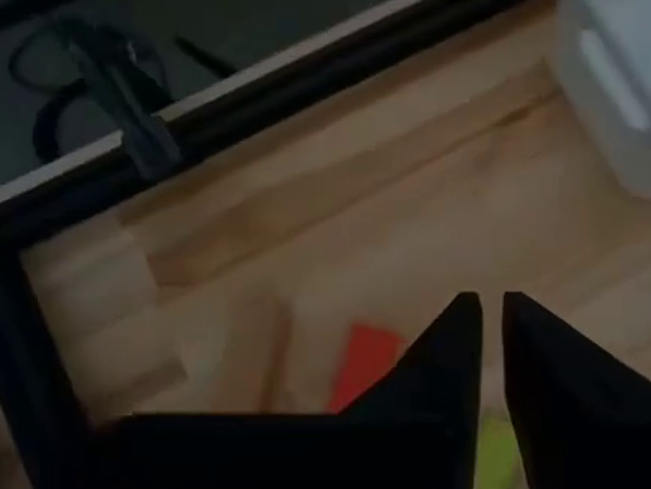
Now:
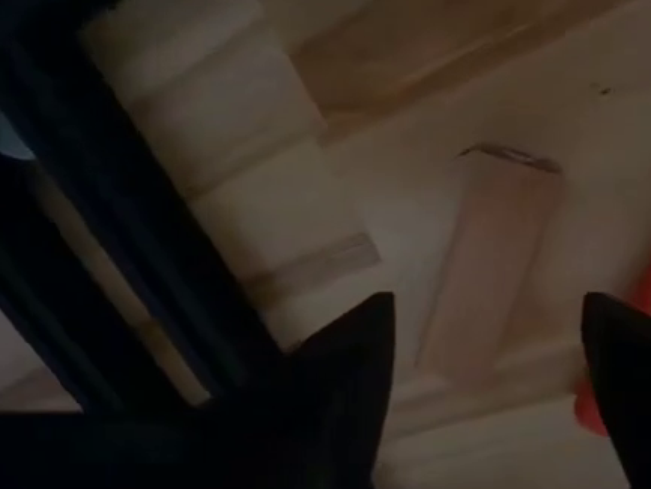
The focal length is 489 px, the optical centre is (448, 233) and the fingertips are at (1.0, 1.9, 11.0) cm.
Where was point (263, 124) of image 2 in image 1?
[124, 297]
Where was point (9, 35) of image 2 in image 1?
out of view
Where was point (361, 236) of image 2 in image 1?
[173, 363]
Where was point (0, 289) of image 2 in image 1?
out of view
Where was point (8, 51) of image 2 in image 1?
out of view
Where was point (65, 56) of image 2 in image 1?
[7, 262]
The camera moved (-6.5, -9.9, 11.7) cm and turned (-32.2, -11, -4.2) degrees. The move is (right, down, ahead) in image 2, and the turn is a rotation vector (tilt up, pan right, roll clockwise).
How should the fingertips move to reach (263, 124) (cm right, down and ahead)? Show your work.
In image 1: (124, 297)
Lens distortion: small
Without the rotation = (124, 297) rotated by (32.2, 11, 4.2) degrees = (229, -6)
Disparity in y = -6 − 124 = -130 px
Pixels from centre = -6 − 233 = -239 px
Depth = (focal length × move down − pixels from centre × move ahead) ÷ disparity = (489 × (-9.9) − (-239) × 11.7) ÷ (-130) = (-4841.1 − (-2796.3)) ÷ (-130) = -2044.8 ÷ (-130) = 15.7 cm
Right of the camera = (x − centre x) × depth ÷ focal length = (263 − 448) × 15.7 ÷ 489 = -5.9 cm
Down from the camera = (y − centre y) × depth ÷ focal length = (124 − 233) × 15.7 ÷ 489 = -3.5 cm
Offset = (right, down, depth) − fingertips = (-5.9, -3.5, 15.7) − (1.0, 1.9, 11.0) = (-6.9, -5.4, 4.7) cm
If I closed now, would that point be between the fingertips? no
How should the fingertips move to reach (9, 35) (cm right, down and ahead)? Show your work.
In image 1: out of view, so can't triangulate
Estimated depth ≈ 14.4 cm
Right of the camera ≈ -13.1 cm
Down from the camera ≈ -5.9 cm
Offset = (right, down, depth) − fingertips = (-13.1, -5.9, 14.4) − (1.0, 1.9, 11.0) = (-14.1, -7.8, 3.4) cm
If I closed now, would that point be between the fingertips? no
